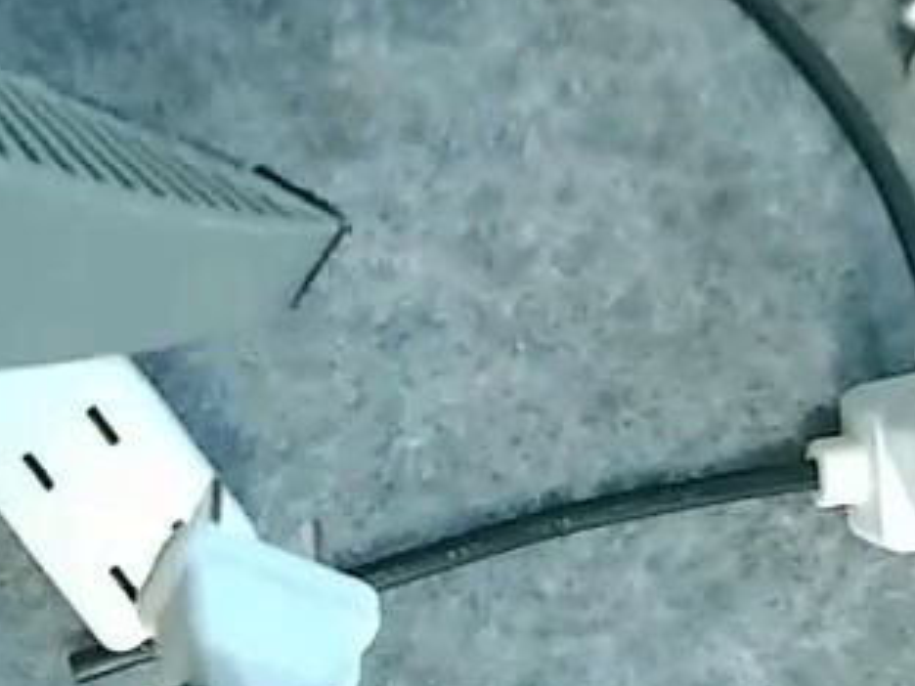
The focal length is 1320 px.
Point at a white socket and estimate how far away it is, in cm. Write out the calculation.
Position in the image: (80, 479)
Edge pixels: (17, 534), (178, 416)
Span in the image = √((178 - 17)² + (534 - 416)²) = 200 px
Actual span ≈ 3.1 cm
Depth = focal length × actual span / span in the image = 1320 × 3.1 / 200 = 20.5 cm
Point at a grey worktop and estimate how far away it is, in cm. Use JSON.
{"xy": [623, 318], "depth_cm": 23.2}
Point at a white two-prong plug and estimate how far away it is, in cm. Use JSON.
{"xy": [274, 625], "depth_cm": 14.3}
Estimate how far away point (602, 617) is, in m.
0.236
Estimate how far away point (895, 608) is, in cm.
24.2
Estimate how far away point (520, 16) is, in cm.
22.6
